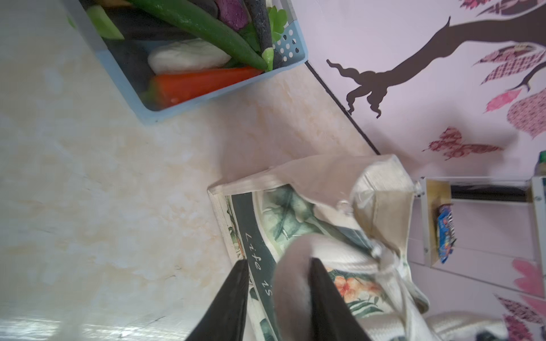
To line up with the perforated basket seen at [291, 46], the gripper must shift right.
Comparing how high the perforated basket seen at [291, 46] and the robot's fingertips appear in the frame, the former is higher.
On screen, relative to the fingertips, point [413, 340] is lower.
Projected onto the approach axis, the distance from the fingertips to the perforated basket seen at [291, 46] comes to 13.6 inches.
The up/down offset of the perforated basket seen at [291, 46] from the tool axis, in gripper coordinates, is 4.3 inches up.
